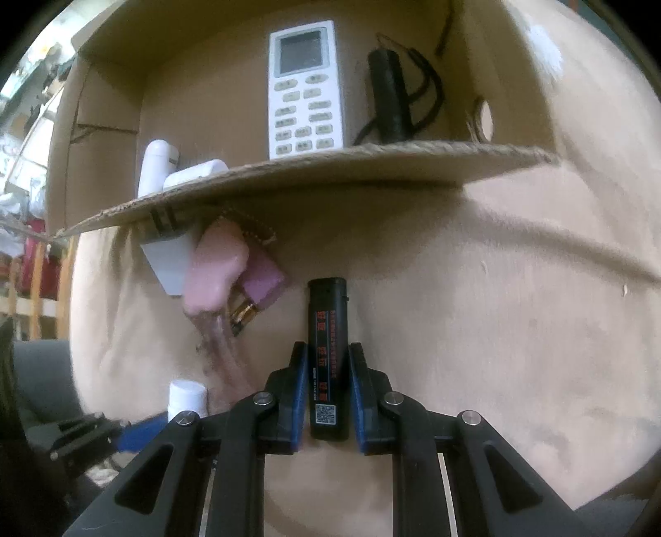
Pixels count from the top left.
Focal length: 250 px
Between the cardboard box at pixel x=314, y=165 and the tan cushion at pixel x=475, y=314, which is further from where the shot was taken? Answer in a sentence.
I'd go with the tan cushion.
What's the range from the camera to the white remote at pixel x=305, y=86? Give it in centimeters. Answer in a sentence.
I'd say 11.3 centimetres.
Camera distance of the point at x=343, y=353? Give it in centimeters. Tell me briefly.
11.1 centimetres or so.
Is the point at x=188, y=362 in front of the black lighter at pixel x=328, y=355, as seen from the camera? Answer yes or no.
No.
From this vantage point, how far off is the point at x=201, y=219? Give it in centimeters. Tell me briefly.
Estimated at 12.6 centimetres.
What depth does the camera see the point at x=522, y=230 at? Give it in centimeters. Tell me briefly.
10.6 centimetres from the camera.
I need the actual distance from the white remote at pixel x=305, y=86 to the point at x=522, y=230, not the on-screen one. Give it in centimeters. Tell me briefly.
Roughly 14.5 centimetres in a straight line.
